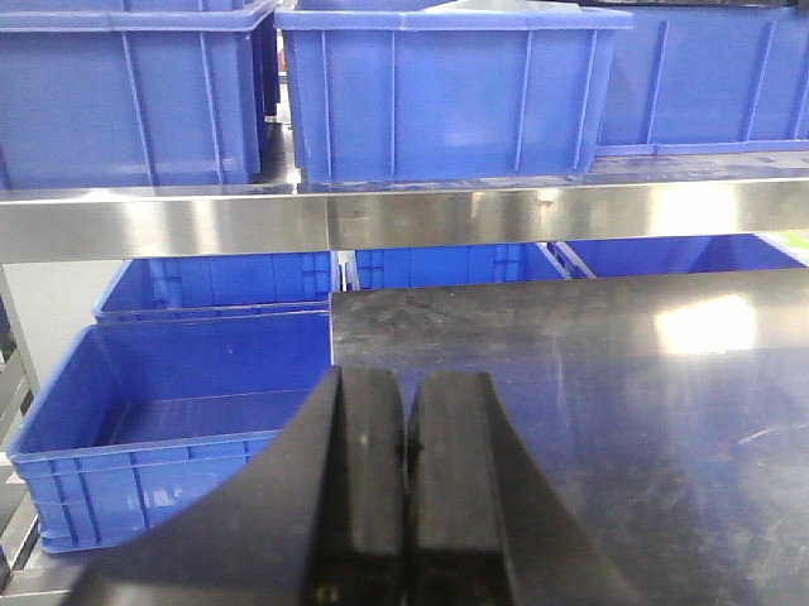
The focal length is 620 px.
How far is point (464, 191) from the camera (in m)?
0.595
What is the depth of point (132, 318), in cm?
108.3
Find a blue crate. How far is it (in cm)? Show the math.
Location: (406, 94)
Edge pixels: (290, 90), (604, 90)
Span in pixels = 604 − 290 = 314 px
Real span ≈ 31.9 cm
Distance from the camera = focal length × real span / span in pixels = 620 × 31.9 / 314 = 63.0 cm
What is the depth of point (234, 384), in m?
1.148
